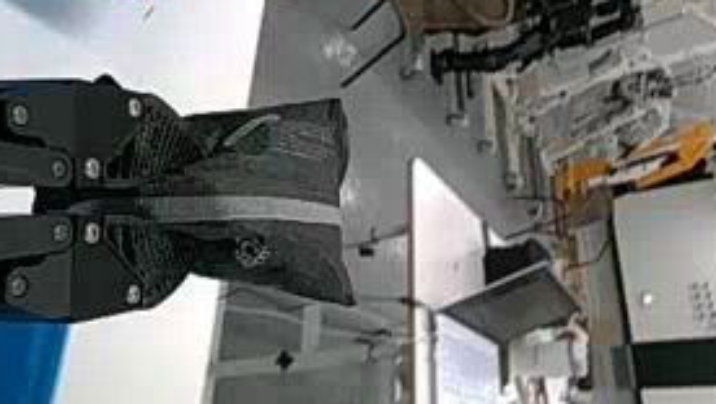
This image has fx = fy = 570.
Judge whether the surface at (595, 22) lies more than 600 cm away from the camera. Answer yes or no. no
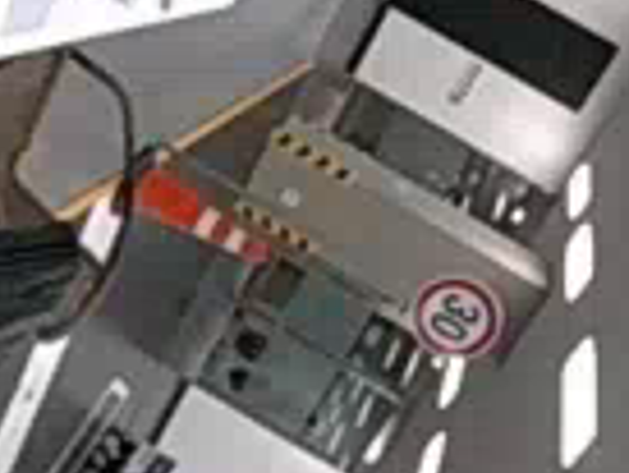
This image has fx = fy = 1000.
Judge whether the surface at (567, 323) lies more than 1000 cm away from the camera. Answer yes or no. no
